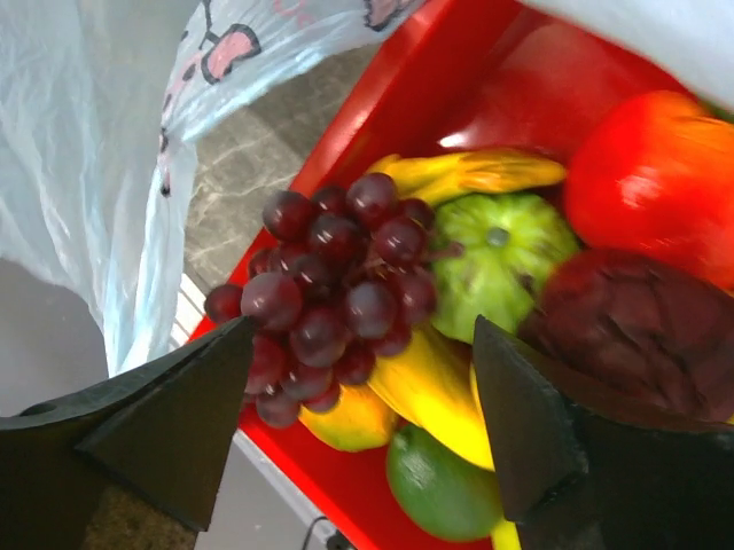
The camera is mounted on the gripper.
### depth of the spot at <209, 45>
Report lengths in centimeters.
Its depth is about 14.1 cm.

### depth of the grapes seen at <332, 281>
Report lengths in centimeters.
Its depth is about 16.3 cm.

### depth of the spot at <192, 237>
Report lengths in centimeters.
Its depth is about 34.5 cm.

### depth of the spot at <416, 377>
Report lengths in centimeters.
Its depth is about 21.9 cm.

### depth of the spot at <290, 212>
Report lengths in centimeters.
Its depth is about 17.7 cm.

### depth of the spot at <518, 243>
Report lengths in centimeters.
Its depth is about 18.6 cm.

